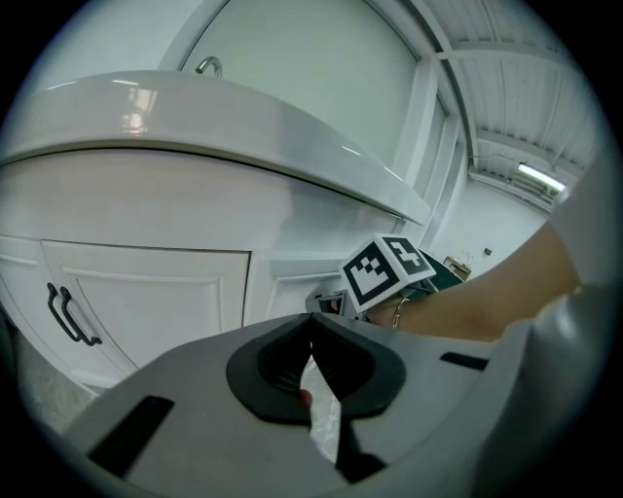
<question>What's the range from the camera to the spot at (331,227)? Answer in a sentence.</question>
<answer>It's roughly 20.2cm from the lens.</answer>
<question>Measure how far the spot at (331,227) and the spot at (355,232) are from each other. Answer in a sentence.</question>
<answer>I get 5.7cm.</answer>
<question>For this image, determine the depth of the spot at (275,248). Answer in a sentence.</question>
<answer>It's about 17.4cm away.</answer>
<question>Depth estimate for the spot at (191,131), please. Tell me briefly.</question>
<answer>6.0cm from the camera.</answer>
<question>Is the spot at (355,232) nearer the camera than the spot at (258,230), or is it the reverse? Tell me briefly.</question>
<answer>Closer: the spot at (258,230)</answer>
<question>Tell me how far it is between the spot at (191,131) and the spot at (258,230). Answer in a sentence.</question>
<answer>They're about 10.6cm apart.</answer>
<question>what is distance of the spot at (182,266) to the camera
Answer in a sentence.</question>
<answer>The spot at (182,266) sits about 12.6cm away.</answer>
<question>I'd like the distance from the camera to the spot at (230,301). Answer in a sentence.</question>
<answer>It's 17.4cm away.</answer>
